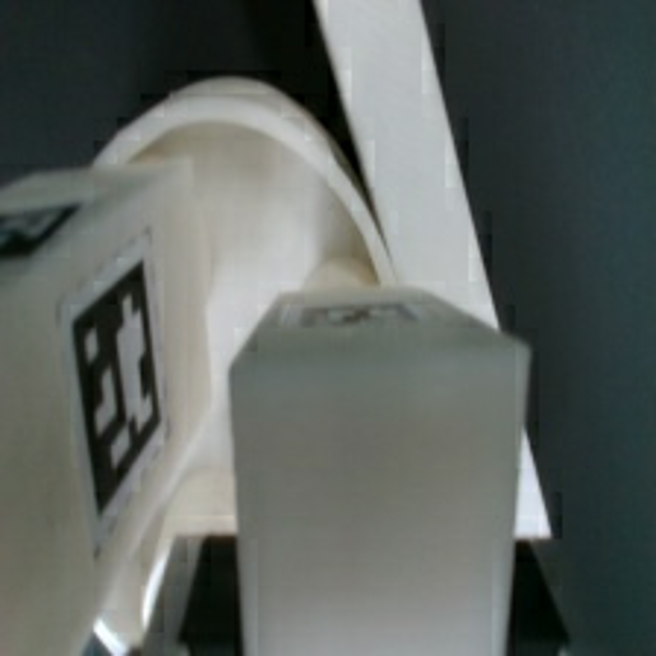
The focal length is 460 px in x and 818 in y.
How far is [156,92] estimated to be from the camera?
0.431ft

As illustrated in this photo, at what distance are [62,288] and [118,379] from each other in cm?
1.7

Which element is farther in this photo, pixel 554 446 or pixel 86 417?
pixel 554 446

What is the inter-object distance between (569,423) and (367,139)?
0.333 feet

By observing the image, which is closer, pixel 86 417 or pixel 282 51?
pixel 86 417

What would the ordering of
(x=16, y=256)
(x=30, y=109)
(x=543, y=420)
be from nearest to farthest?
(x=16, y=256)
(x=30, y=109)
(x=543, y=420)

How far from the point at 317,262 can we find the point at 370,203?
0.025m

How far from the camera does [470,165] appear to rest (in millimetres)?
142

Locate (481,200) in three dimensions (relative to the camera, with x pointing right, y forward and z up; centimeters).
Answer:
(4.6, 14.4, 2.1)

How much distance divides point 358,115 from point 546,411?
9.7 centimetres

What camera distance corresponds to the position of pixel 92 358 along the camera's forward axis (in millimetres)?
75

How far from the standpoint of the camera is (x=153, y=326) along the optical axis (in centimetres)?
9.5

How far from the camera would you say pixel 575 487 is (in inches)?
6.56

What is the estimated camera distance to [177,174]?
0.110 metres

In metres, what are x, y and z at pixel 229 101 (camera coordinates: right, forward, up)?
(-0.023, 0.104, 0.028)

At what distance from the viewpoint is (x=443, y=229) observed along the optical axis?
11.3 cm

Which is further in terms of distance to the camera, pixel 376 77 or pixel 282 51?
pixel 282 51

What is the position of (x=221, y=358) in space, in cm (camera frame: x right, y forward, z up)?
(-3.4, 13.9, -0.6)

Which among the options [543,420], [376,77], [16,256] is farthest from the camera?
[543,420]

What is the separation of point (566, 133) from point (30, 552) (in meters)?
0.147

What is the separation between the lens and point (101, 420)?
78 millimetres

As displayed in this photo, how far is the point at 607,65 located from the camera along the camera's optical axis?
5.49 inches
